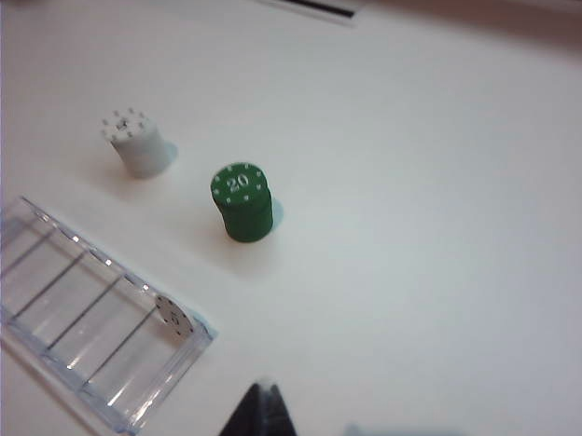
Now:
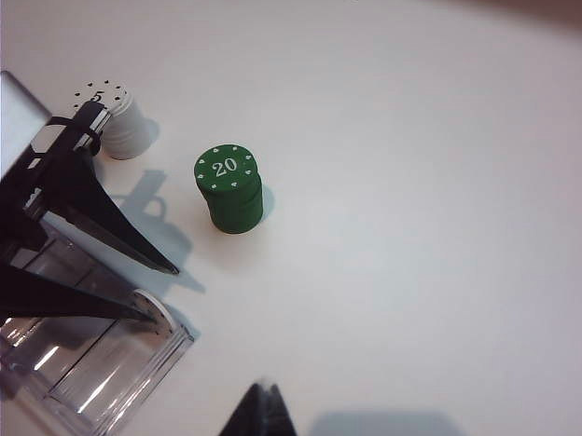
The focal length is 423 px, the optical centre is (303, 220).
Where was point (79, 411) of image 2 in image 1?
[110, 403]
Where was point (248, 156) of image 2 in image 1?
[258, 172]
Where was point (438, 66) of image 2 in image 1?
[433, 86]
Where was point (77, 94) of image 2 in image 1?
[105, 123]
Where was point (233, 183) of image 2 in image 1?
[245, 197]
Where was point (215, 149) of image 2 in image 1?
[229, 167]
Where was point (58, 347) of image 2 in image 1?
[89, 347]
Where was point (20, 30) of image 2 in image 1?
[48, 62]
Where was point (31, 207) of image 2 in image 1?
moved
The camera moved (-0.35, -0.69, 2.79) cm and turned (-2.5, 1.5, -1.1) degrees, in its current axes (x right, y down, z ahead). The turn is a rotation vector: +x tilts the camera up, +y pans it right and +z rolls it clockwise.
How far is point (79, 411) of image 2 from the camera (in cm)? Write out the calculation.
In image 1: (110, 403)
Lens distortion: small
Corrected for the turn = (110, 403) rotated by (2.5, -1.5, 1.1) degrees = (97, 380)
Parallax in y = 380 − 411 = -31 px
Pixels from centre = 380 − 220 = 160 px
Depth = (focal length × move down − pixels from centre × move ahead) / parallax = (423 × (-0.69) − 160 × 2.79) / (-31) = (-291.87 − 446.4) / (-31) = -738.27 / (-31) = 23.8 cm
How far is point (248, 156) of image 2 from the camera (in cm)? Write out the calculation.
In image 1: (258, 172)
Lens distortion: small
Corrected for the turn = (258, 172) rotated by (2.5, -1.5, 1.1) degrees = (248, 152)
Parallax in y = 152 − 156 = -4 px, too small to triangulate
Depth ≈ 27.2 cm
